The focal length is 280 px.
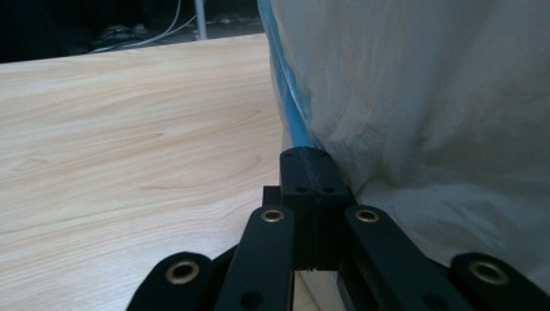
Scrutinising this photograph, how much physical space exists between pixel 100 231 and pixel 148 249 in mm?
37

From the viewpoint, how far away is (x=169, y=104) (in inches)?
11.23

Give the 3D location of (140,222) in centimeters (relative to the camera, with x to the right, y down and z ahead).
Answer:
(-9.3, 4.7, 19.5)

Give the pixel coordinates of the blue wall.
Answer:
(289, 97)

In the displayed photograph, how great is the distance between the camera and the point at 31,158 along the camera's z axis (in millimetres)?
223

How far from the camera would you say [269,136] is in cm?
26.5

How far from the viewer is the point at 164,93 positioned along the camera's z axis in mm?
297

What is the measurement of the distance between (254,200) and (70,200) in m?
0.133

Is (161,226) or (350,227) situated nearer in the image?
(350,227)

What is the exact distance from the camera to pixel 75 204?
200mm

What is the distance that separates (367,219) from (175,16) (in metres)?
1.913

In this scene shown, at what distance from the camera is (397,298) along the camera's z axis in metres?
0.049

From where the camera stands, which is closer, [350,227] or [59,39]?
[350,227]

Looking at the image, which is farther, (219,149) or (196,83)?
(196,83)

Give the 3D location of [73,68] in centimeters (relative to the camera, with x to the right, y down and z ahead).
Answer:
(-22.7, -9.9, 31.5)

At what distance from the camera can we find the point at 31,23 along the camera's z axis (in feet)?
3.293

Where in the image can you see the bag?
(420, 97)

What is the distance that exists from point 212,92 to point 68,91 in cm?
14.5

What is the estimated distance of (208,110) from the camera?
0.284m
